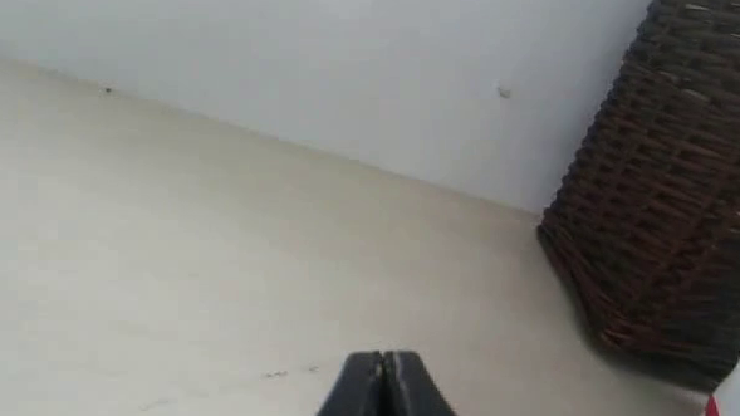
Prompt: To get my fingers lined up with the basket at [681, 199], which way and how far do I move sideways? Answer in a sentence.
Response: Measured sideways from the fingers, the position of the basket at [681, 199] is 21.6 centimetres right.

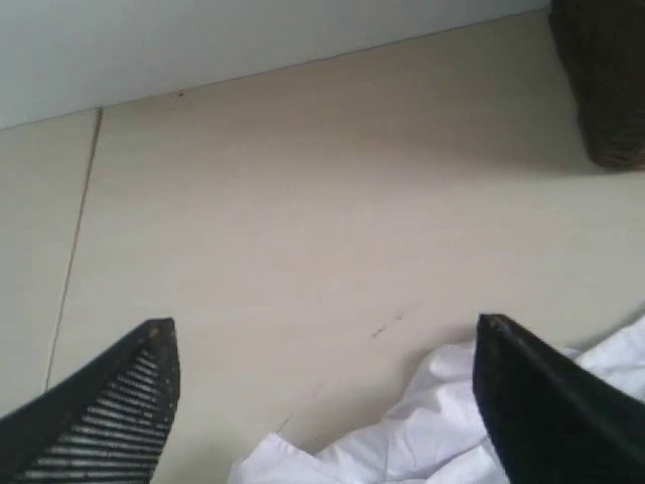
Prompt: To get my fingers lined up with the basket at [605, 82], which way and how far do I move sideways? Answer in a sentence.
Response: Measured sideways from the fingers, the position of the basket at [605, 82] is 24.9 centimetres right.

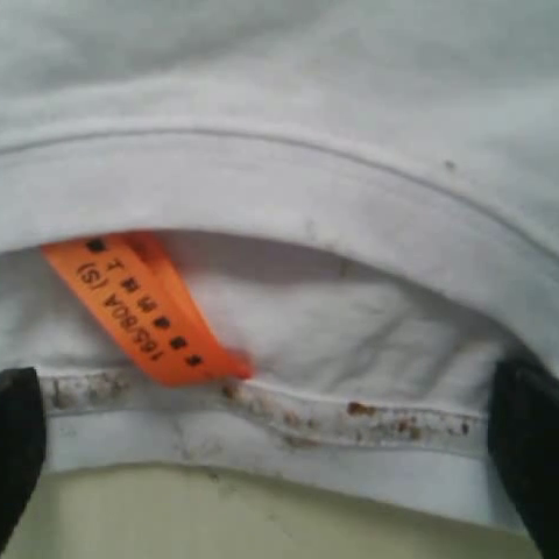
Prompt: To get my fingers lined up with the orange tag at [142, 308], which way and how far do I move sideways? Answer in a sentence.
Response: Measured sideways from the fingers, the position of the orange tag at [142, 308] is 2.4 centimetres left.

